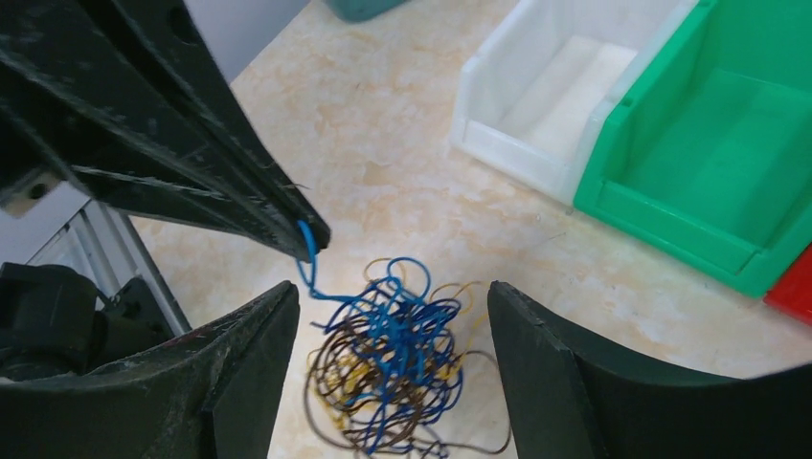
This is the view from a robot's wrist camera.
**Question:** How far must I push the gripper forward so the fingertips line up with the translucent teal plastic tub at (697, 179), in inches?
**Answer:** 6

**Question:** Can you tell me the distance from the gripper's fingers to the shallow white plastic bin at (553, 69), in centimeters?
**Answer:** 33

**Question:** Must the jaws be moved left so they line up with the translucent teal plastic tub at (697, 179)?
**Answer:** No

